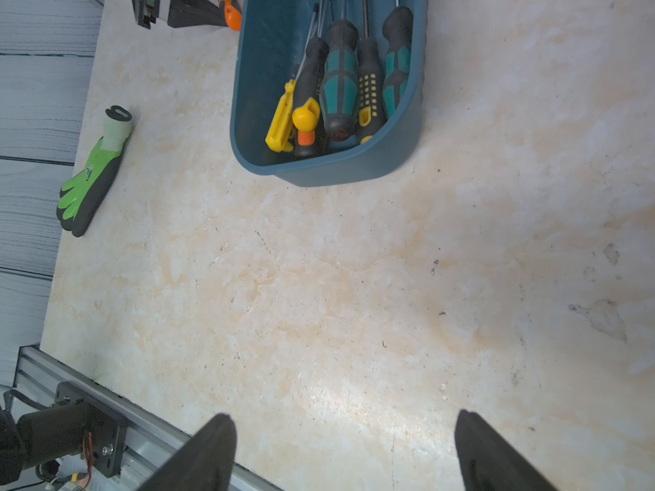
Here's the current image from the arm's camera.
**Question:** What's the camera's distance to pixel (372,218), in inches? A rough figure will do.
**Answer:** 9 in

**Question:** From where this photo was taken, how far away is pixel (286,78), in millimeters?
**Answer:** 298 mm

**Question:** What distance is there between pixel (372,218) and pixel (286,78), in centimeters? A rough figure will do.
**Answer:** 17 cm

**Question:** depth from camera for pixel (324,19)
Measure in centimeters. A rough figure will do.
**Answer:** 30 cm

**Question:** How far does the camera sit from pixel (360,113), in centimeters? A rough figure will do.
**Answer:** 23 cm

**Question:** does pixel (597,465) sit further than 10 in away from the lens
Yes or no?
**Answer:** no

